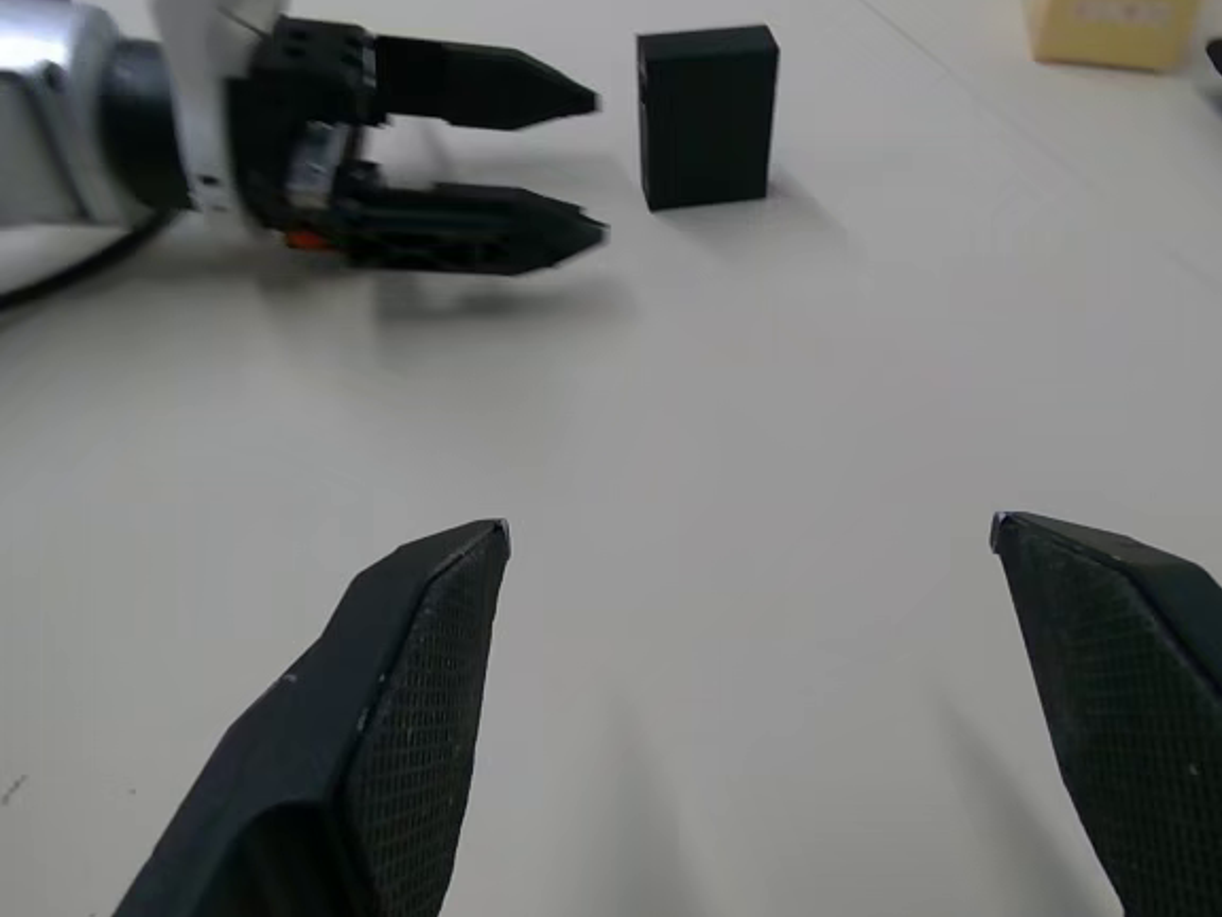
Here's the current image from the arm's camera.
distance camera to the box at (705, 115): 0.286m
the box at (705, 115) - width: 0.047m
